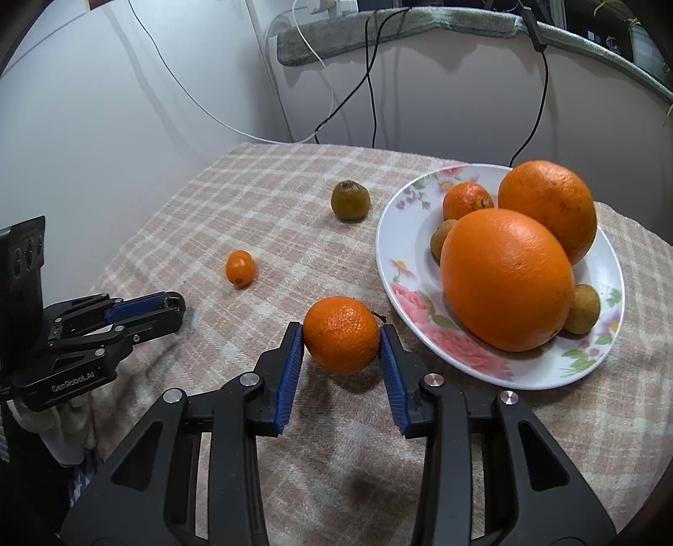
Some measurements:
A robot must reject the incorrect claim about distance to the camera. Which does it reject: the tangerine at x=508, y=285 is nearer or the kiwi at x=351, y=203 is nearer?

the kiwi is nearer

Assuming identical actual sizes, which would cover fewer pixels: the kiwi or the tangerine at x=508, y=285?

the kiwi

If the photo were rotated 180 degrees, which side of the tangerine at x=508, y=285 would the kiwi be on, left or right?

right

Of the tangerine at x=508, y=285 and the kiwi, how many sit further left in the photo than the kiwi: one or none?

none

